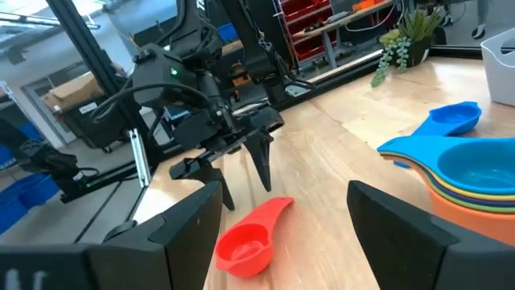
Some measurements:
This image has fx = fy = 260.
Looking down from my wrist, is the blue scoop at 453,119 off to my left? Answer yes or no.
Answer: No.
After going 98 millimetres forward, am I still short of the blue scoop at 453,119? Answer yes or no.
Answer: Yes.
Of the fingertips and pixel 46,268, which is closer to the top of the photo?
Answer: The fingertips.
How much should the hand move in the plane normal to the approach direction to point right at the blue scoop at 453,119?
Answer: Right: 247 millimetres / down: 31 millimetres.
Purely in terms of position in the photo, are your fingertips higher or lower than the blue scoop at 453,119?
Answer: Lower.
